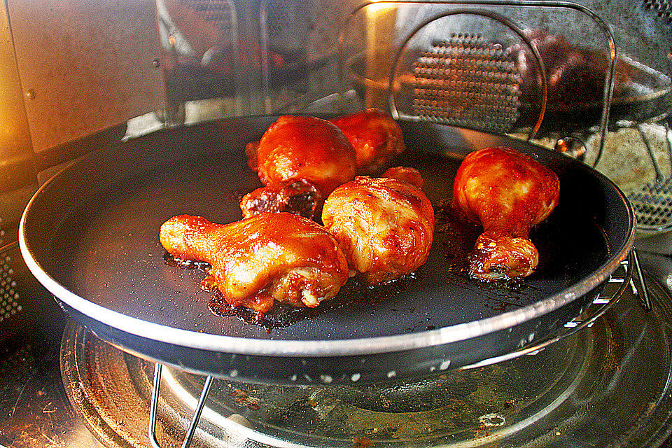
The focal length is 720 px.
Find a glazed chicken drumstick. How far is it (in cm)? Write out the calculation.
Pixel: (261, 257)
Edge pixels: (159, 236), (346, 276)
Apparent size = sqrt((346 - 159)^2 + (276 - 236)^2) = 191 px
True size ≈ 8.9 cm
Depth = focal length * true size / apparent size = 720 * 8.9 / 191 = 33.5 cm
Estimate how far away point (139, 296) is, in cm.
35.4
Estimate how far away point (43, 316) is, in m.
0.436
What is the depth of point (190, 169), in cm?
48.4
